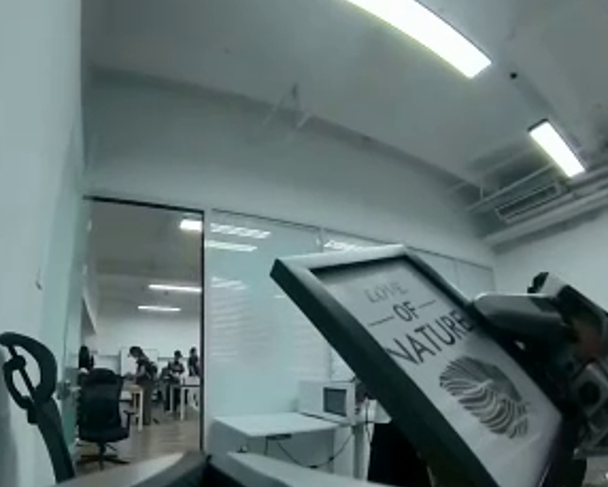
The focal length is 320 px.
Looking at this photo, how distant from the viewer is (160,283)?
2.653 meters

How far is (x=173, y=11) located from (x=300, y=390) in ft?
9.400

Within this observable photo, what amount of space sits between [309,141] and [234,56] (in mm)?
1172

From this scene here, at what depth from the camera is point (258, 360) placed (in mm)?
2294

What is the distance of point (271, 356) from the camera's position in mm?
2366

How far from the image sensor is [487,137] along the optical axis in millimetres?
3577

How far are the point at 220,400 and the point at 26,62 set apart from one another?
2165 mm

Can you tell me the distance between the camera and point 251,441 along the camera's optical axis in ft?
5.080

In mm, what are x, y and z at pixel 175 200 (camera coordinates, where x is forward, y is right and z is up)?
(2312, -951, 347)

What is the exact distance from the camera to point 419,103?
3.071 meters

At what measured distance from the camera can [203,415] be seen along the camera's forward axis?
6.334 ft

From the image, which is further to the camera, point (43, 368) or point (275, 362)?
point (275, 362)

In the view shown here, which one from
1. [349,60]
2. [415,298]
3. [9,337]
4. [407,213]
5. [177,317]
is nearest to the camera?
[415,298]

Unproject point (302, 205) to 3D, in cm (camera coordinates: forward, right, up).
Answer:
(298.9, -0.5, 34.7)

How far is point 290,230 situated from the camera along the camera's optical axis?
2844mm

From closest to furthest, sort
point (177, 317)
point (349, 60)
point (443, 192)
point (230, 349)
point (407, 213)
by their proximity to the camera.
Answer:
point (230, 349)
point (349, 60)
point (177, 317)
point (407, 213)
point (443, 192)

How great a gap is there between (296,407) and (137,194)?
205.3 cm

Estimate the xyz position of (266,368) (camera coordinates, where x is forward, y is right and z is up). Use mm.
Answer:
(2311, -252, -945)

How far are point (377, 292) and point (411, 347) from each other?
0.047m

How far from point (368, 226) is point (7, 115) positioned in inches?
123.79

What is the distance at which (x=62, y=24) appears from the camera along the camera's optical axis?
33.74 inches

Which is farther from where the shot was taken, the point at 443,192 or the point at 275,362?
the point at 443,192
